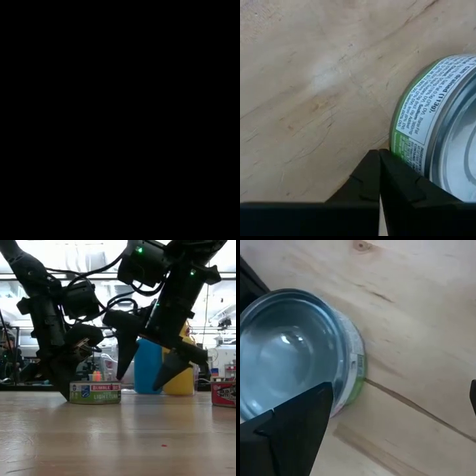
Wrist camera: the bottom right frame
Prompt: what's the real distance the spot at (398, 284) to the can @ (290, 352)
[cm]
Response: Roughly 8.3 centimeters

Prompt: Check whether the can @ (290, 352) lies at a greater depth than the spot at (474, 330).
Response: Yes

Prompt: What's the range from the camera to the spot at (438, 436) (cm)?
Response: Roughly 12.5 centimeters

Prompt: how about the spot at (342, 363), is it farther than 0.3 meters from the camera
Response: No

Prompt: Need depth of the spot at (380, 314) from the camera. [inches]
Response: Roughly 5.7 inches

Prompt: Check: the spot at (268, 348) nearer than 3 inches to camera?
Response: No

